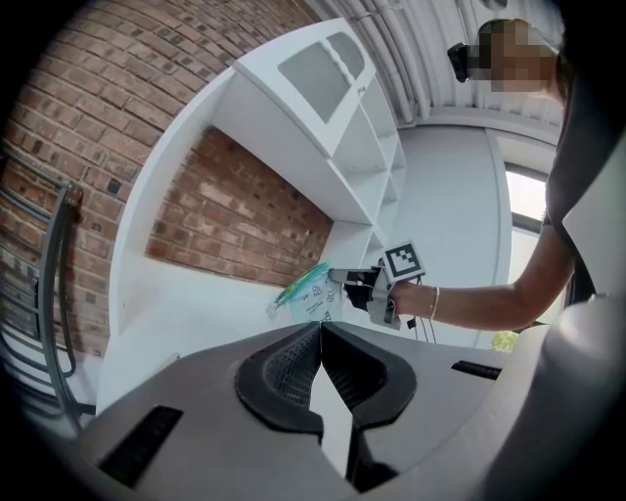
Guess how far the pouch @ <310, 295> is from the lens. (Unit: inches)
12.5

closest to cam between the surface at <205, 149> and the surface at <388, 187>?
surface at <205, 149>

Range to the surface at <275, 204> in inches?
24.4

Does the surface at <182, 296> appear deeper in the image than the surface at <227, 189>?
no

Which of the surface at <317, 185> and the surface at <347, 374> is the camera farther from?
surface at <317, 185>

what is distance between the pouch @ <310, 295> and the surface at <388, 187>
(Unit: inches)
32.2

